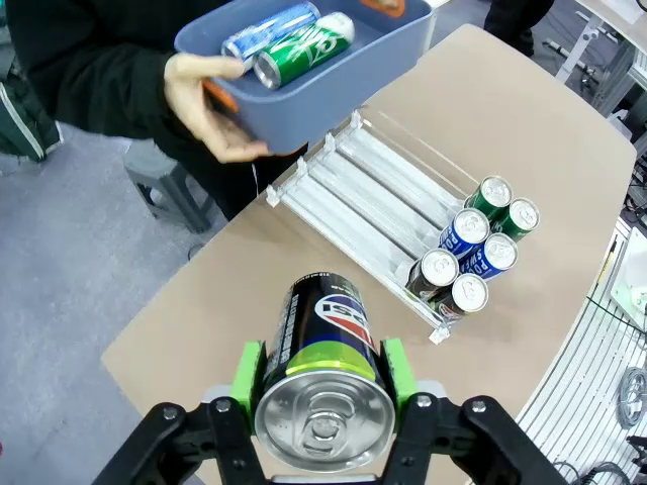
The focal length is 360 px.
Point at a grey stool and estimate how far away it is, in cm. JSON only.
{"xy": [152, 171], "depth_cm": 119.9}
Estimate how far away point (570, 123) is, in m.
0.709
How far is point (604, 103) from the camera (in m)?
1.346
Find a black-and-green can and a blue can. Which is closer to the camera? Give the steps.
Black-and-green can: at (325, 418), depth ≈ 11.0 cm
Blue can: at (468, 229), depth ≈ 46.5 cm
Comparison: 11.0 < 46.5
Answer: black-and-green can
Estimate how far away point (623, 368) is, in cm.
63.7
